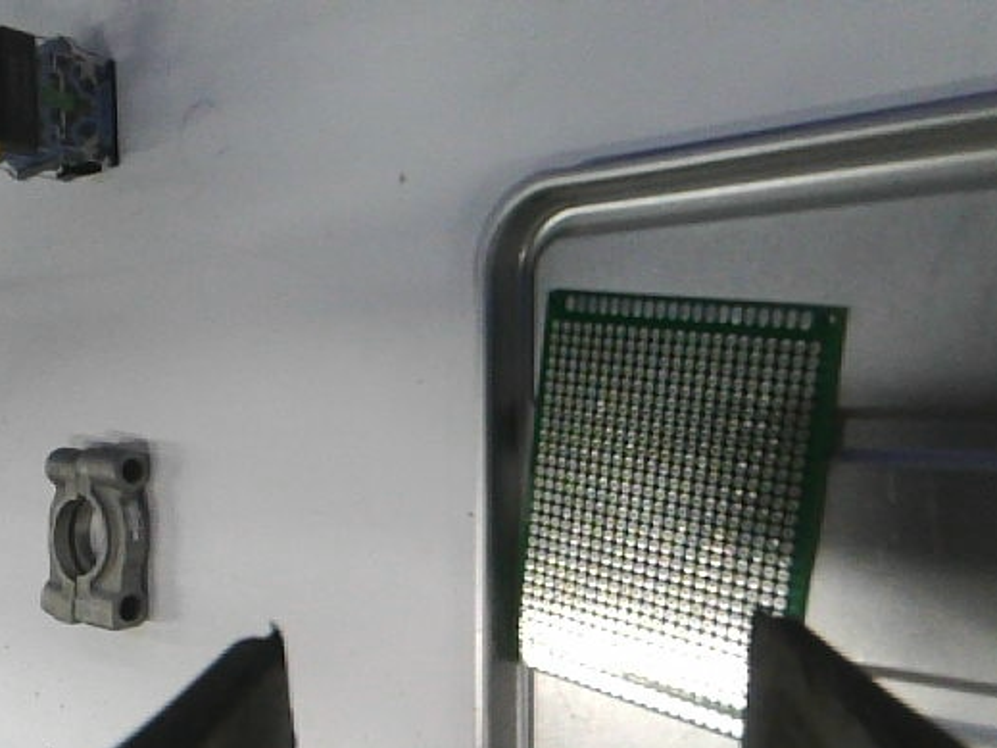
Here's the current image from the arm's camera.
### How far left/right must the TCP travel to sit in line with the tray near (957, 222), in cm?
Right 7.0 centimeters.

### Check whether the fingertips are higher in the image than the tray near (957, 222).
No.

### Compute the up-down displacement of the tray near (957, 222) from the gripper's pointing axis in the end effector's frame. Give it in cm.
Up 5.0 centimeters.

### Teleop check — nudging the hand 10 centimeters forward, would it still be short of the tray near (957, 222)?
No.

